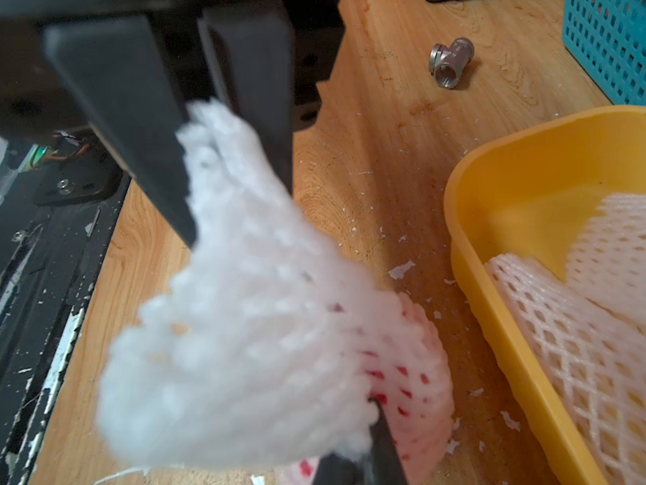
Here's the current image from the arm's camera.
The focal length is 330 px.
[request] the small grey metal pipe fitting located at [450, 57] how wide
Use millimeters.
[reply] I'd say 37 mm.
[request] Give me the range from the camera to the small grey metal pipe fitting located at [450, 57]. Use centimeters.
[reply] The depth is 32.8 cm.
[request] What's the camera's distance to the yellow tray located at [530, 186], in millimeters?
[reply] It's roughly 236 mm from the lens.
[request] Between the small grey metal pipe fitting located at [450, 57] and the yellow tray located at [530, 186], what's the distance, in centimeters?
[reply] Best guess: 16.1 cm.
